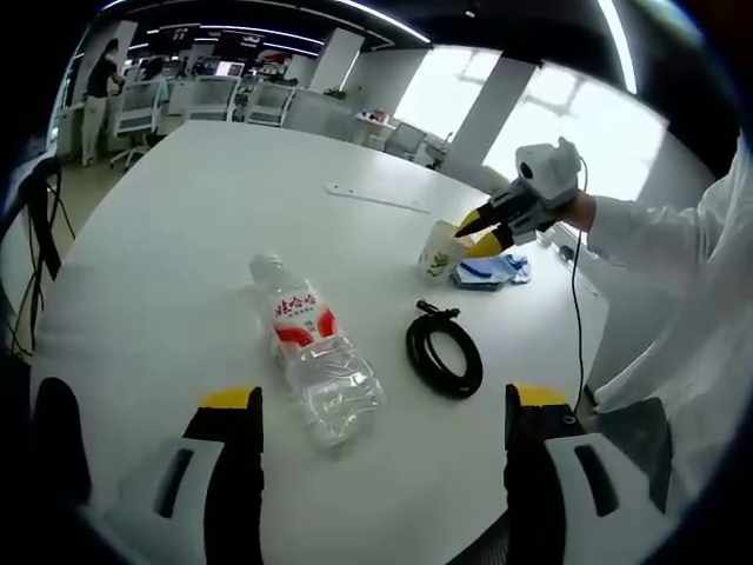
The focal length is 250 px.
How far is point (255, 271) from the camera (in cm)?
20.6
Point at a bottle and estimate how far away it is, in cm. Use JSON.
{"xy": [338, 391], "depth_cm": 15.4}
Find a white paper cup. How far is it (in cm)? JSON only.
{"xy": [445, 250], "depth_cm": 33.9}
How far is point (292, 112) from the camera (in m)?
1.242
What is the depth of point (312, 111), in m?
1.288
